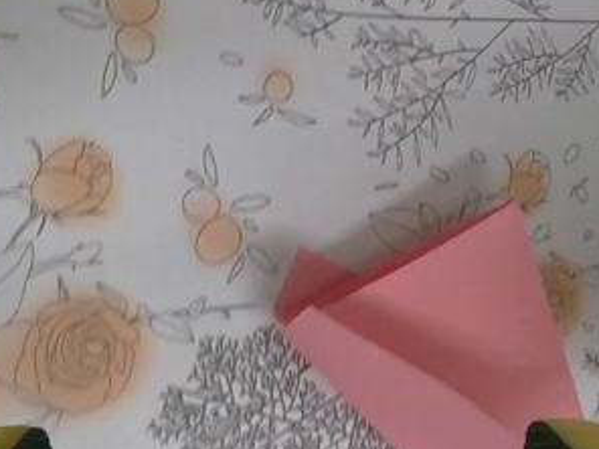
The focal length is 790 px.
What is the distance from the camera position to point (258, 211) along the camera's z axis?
0.664 ft

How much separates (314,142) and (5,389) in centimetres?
9.7

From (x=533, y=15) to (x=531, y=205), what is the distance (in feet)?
0.20

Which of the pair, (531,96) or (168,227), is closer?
(168,227)

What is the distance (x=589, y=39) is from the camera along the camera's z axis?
0.26 meters

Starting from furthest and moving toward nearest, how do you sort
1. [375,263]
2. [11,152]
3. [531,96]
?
[531,96] → [375,263] → [11,152]

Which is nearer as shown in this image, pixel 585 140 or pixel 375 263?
pixel 375 263

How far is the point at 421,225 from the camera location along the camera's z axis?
0.23m

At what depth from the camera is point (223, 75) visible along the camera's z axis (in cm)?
19.6

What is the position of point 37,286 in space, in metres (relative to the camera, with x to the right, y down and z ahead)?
(-0.059, 0.014, 0.176)

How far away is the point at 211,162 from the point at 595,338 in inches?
5.80

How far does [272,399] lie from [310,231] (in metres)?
0.04

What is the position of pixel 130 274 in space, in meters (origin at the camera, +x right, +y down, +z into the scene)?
(-0.040, 0.012, 0.187)

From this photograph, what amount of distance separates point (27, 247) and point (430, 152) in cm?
11.5

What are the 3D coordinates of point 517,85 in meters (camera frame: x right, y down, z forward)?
(0.067, -0.043, 0.244)

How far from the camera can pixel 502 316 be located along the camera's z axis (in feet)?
0.72

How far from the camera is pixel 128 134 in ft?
0.61

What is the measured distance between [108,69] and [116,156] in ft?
0.07

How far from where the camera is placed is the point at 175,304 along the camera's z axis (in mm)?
192

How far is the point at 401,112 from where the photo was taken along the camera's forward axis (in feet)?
0.73

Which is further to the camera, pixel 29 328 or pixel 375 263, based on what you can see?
pixel 375 263

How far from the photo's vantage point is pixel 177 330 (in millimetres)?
193

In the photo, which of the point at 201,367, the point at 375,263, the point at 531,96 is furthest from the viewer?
the point at 531,96
